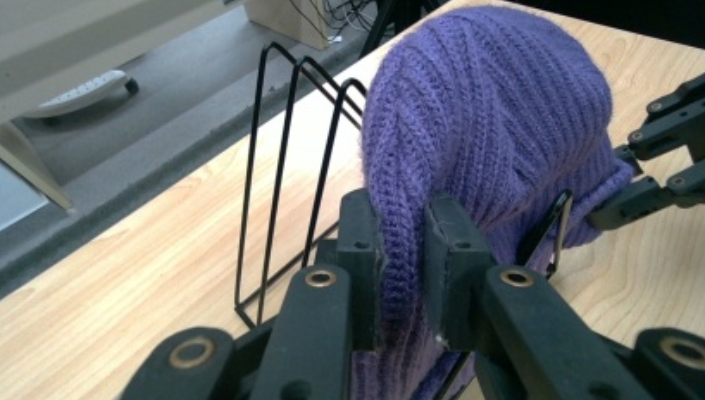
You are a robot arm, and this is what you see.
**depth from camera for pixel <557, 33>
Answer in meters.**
About 0.133 m from the camera.

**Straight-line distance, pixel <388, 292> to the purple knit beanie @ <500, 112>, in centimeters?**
approx 6.6 cm

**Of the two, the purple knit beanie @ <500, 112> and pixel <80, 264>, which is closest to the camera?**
the purple knit beanie @ <500, 112>

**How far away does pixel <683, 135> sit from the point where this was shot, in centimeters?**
It's roughly 21.7 cm from the lens.

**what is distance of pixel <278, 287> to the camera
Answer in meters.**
Pixel <278, 287> sits about 0.300 m away.

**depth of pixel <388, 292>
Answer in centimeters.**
Depth: 9.2 cm.

